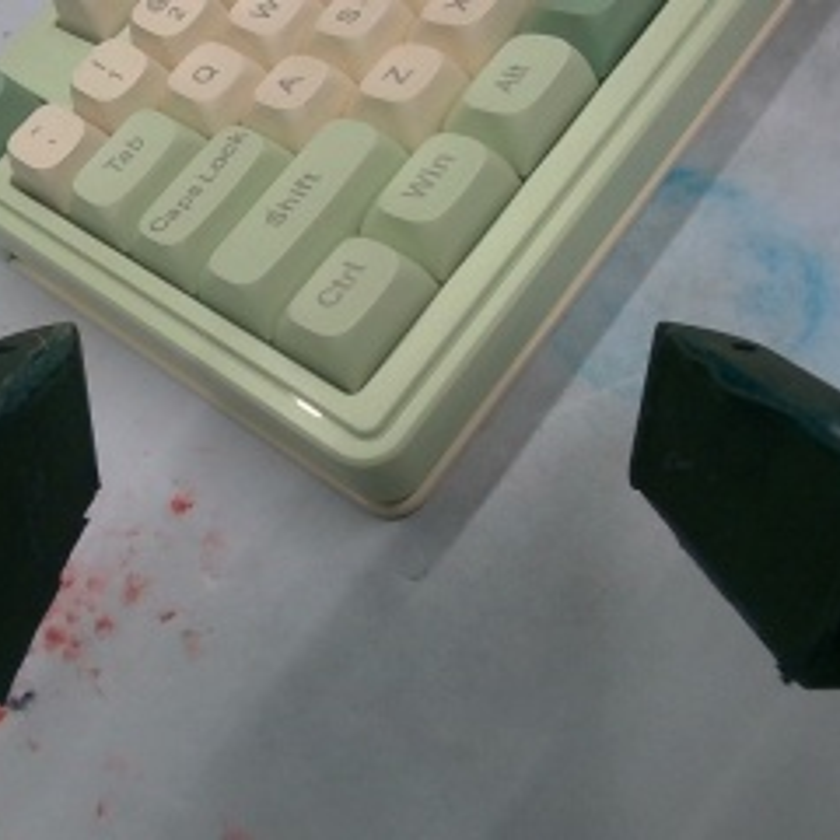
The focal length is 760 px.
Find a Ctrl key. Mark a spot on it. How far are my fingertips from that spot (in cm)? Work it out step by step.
Where the fingertips would meet: at (359, 388), depth ≈ 10.8 cm
Ctrl key: at (365, 295), depth ≈ 11.6 cm
Forward = object depth - fingertip depth = 11.6 - 10.8 = 0.8 cm
Right of the fingertips ≈ 0.1 cm
Down from the fingertips ≈ -1.5 cm
Distance = sqrt(forward^2 + right^2 + down^2) = sqrt(0.8^2 + 0.1^2 + (-1.5)^2) = 1.7 cm
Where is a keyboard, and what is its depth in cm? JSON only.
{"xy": [316, 187], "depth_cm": 12.7}
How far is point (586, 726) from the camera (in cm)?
10.8
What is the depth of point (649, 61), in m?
0.128
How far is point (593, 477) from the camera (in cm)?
12.2
